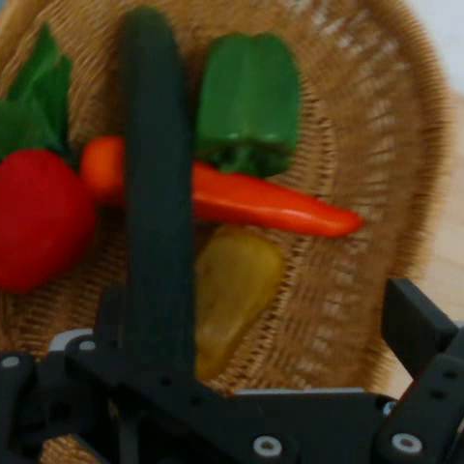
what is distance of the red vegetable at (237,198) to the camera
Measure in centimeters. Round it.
35 cm
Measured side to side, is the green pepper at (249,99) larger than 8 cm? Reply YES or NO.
NO
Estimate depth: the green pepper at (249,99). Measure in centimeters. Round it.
33 cm
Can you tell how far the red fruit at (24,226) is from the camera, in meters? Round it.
0.30 m
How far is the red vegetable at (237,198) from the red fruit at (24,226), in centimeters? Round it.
13 cm
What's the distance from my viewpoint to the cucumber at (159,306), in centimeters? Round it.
28 cm
